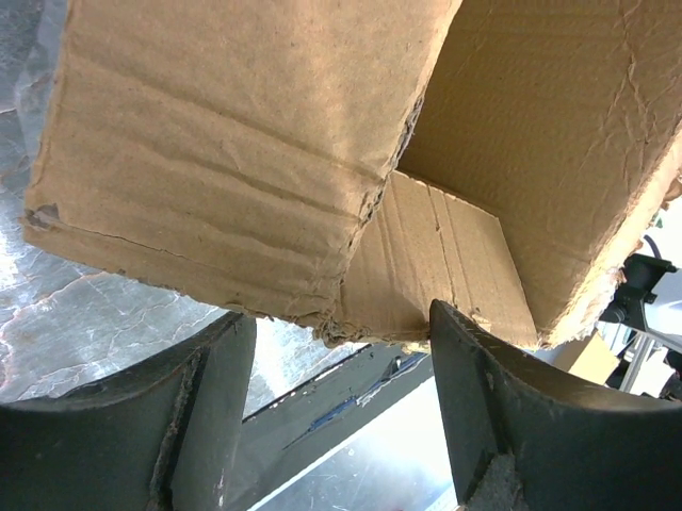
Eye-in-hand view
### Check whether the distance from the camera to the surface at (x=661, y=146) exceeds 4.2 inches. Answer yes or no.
yes

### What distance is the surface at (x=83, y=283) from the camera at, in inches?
9.3 inches

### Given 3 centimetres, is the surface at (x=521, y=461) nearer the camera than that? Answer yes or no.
no

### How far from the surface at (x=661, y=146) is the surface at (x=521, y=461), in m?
0.170 metres

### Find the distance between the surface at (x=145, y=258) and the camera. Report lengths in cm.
10.2 centimetres

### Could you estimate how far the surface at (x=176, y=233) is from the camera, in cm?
10.1 centimetres

